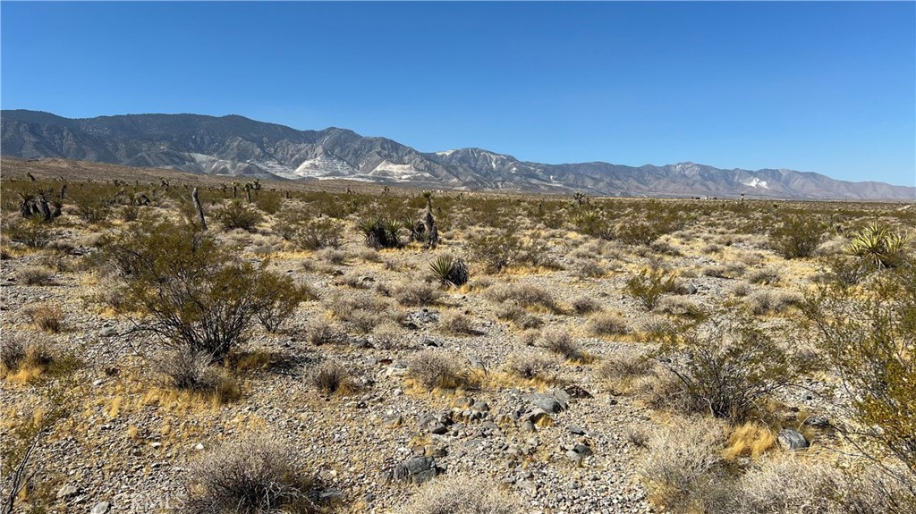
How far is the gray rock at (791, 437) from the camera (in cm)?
488.3
